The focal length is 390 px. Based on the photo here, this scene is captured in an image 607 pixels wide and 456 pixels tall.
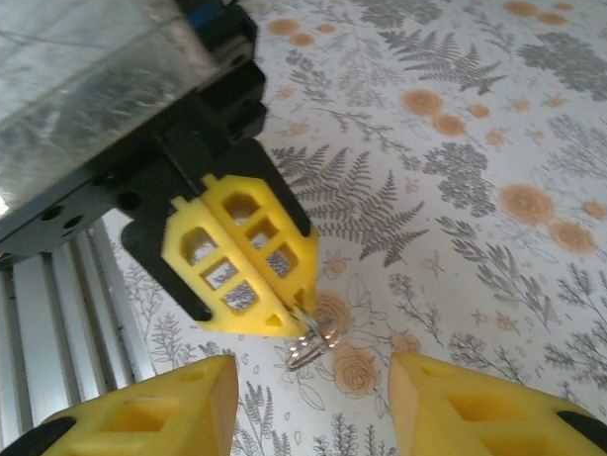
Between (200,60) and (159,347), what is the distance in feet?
0.797

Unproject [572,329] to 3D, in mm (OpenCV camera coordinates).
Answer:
(180, 68, 253)

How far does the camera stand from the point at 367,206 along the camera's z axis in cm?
32.0

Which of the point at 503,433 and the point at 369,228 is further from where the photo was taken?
the point at 369,228

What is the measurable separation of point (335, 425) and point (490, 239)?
7.05 inches

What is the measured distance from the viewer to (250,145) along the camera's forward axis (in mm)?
123

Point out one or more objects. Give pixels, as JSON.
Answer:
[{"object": "ring", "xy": [311, 346]}]

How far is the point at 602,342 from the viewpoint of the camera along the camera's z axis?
0.247m

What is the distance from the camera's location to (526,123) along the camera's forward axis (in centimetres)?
36.6

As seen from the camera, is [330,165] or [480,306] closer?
[480,306]

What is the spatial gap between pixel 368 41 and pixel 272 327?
1.397 ft

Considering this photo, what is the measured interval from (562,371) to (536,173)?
0.558ft

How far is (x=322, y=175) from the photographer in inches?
13.43

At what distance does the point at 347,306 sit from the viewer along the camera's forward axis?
0.272m

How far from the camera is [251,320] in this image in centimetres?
12.9

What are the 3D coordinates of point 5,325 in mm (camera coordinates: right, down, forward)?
(-214, 70, 278)

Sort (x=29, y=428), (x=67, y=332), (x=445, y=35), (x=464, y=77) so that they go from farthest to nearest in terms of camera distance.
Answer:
(x=445, y=35), (x=464, y=77), (x=67, y=332), (x=29, y=428)

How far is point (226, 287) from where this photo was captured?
0.407 ft
